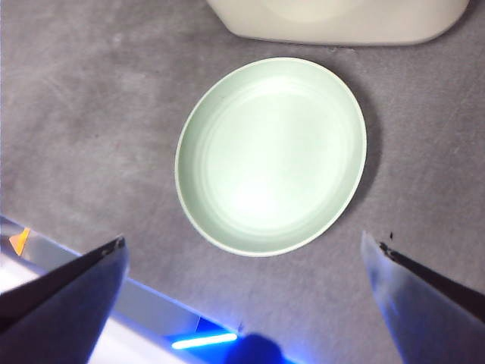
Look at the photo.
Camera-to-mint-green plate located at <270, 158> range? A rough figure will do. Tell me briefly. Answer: The depth is 345 mm.
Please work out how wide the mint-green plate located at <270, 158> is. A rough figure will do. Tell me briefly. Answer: 195 mm, roughly.
